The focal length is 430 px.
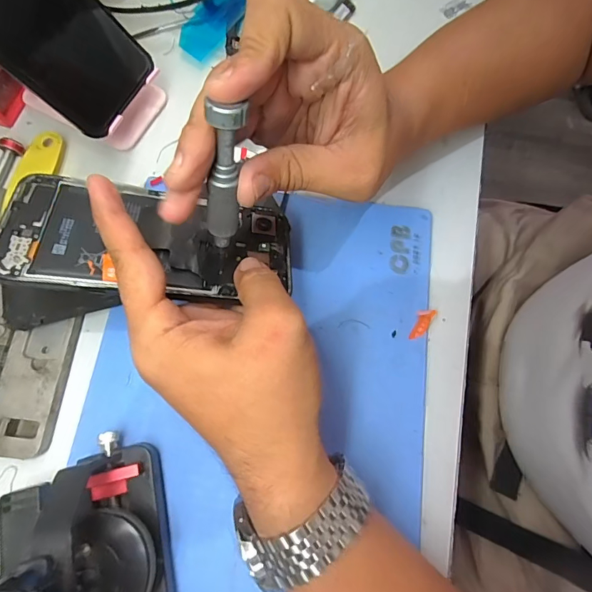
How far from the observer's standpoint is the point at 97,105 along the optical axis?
291 mm

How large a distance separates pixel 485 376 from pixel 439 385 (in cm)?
15.7

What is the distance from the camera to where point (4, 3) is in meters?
0.237

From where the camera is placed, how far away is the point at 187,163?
0.169m

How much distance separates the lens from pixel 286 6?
0.154 m

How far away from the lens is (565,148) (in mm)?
1168

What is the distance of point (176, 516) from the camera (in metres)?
0.275

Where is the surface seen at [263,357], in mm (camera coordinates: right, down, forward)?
(-14, 25, 189)

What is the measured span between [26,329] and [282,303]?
0.201 metres

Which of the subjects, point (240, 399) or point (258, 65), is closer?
point (258, 65)

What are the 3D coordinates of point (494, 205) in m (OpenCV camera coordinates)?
(0.257, -0.120, 0.539)

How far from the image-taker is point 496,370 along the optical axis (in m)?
0.431

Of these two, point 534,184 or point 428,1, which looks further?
point 534,184

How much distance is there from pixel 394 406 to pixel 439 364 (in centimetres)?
4.7

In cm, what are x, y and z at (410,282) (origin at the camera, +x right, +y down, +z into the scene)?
(8.3, -1.2, 30.7)

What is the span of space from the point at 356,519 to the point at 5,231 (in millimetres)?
227

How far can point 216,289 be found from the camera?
243 millimetres

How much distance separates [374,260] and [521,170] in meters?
1.151

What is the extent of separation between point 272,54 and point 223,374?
0.436 feet

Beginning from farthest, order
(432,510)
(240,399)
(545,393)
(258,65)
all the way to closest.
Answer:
(545,393)
(432,510)
(240,399)
(258,65)

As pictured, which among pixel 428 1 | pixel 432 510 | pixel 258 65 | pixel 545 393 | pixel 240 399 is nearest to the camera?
pixel 258 65

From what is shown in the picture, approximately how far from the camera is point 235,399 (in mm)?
191

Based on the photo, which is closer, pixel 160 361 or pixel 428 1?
pixel 160 361
